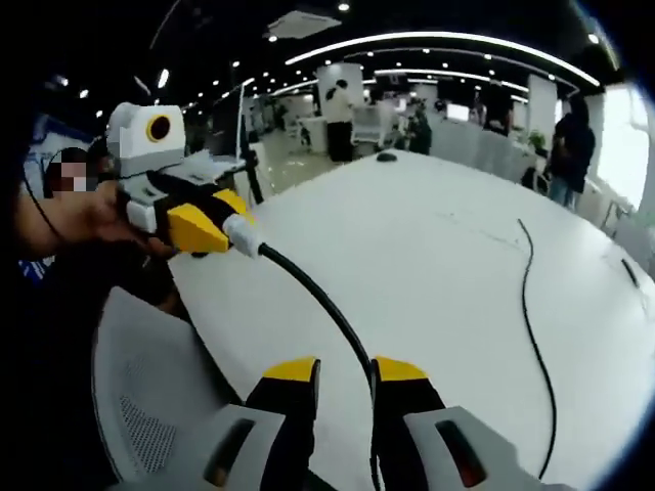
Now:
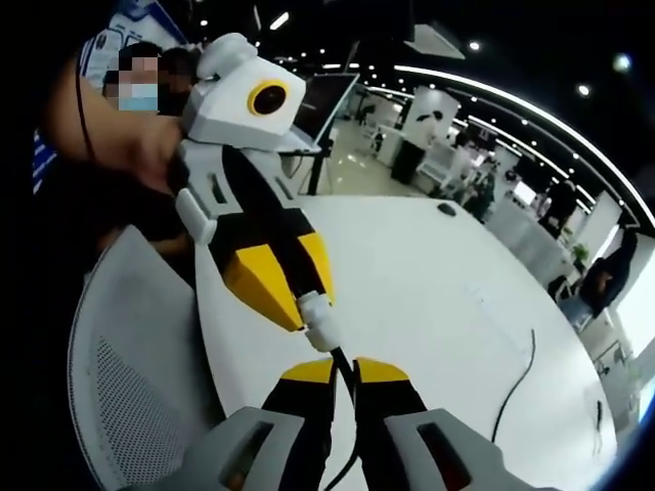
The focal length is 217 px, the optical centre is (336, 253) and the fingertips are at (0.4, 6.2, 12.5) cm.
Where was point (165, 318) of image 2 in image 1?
[173, 354]
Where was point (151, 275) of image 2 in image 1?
[148, 322]
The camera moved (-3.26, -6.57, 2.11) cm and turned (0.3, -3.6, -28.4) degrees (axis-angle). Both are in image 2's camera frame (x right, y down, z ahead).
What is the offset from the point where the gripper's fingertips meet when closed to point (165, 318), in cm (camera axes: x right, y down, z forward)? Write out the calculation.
Same point in image 1: (173, 354)
Lens distortion: too large to triangulate
Depth ≈ 21.5 cm
Right of the camera ≈ -23.2 cm
Down from the camera ≈ 8.8 cm
Offset = (right, down, depth) - fingertips = (-23.2, 8.8, 21.5) - (0.4, 6.2, 12.5) = (-23.6, 2.6, 9.0) cm
Between the fingers? no
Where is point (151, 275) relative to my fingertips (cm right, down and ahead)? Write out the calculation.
Same point in image 1: (148, 322)
Lens distortion: too large to triangulate
Depth ≈ 21.1 cm
Right of the camera ≈ -24.8 cm
Down from the camera ≈ 3.0 cm
Offset = (right, down, depth) - fingertips = (-24.8, 3.0, 21.1) - (0.4, 6.2, 12.5) = (-25.2, -3.2, 8.6) cm
Between the fingers? no
